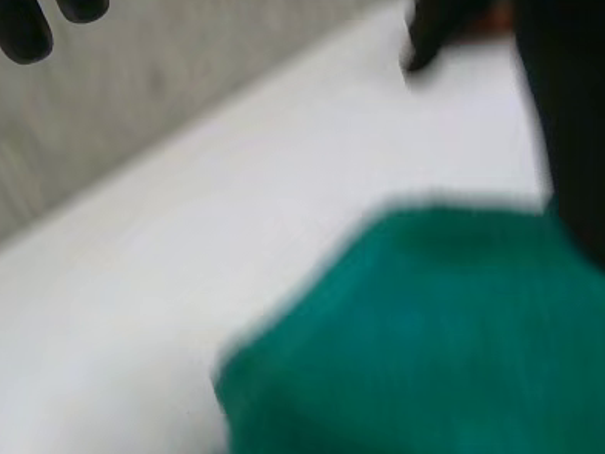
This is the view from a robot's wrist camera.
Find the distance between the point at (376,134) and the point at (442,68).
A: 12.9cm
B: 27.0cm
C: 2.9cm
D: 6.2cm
A

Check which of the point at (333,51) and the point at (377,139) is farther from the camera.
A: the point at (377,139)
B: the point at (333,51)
B

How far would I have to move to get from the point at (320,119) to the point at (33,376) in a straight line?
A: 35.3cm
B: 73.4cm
A

